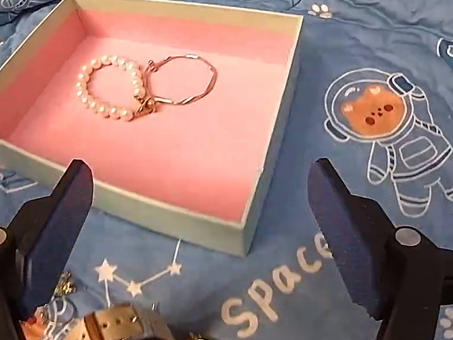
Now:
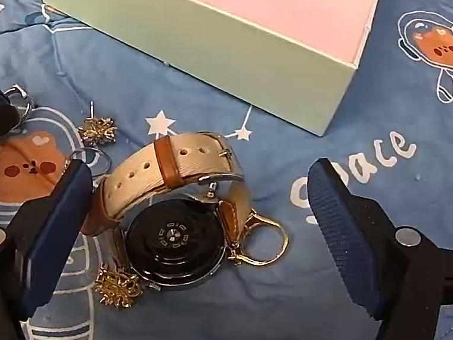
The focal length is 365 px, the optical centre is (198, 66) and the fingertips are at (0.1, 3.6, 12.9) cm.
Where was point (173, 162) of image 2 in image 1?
[99, 333]
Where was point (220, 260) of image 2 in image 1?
out of view
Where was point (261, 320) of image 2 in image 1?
out of view
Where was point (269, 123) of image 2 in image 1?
[197, 253]
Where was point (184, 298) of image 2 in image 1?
out of view
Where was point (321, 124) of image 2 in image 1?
[243, 246]
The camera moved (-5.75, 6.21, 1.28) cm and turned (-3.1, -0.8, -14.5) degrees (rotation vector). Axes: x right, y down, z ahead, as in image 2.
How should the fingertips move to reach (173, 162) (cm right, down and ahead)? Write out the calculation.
In image 1: (99, 333)
Lens distortion: too large to triangulate
Depth by eye ≈ 10.4 cm
Right of the camera = (x - centre x) * depth / focal length = (173 - 198) * 10.4 / 365 = -0.7 cm
Down from the camera = (y - centre y) * depth / focal length = (162 - 66) * 10.4 / 365 = 2.7 cm
Offset = (right, down, depth) - fingertips = (-0.7, 2.7, 10.4) - (0.1, 3.6, 12.9) = (-0.8, -0.9, -2.5) cm
Between the fingers? maybe
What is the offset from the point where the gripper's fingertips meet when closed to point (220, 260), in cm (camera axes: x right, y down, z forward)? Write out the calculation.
In image 1: out of view, so can't triangulate
Depth by eye ≈ 12.5 cm
Right of the camera ≈ 0.8 cm
Down from the camera ≈ 7.4 cm
Offset = (right, down, depth) - fingertips = (0.8, 7.4, 12.5) - (0.1, 3.6, 12.9) = (0.7, 3.8, -0.4) cm
Between the fingers? no
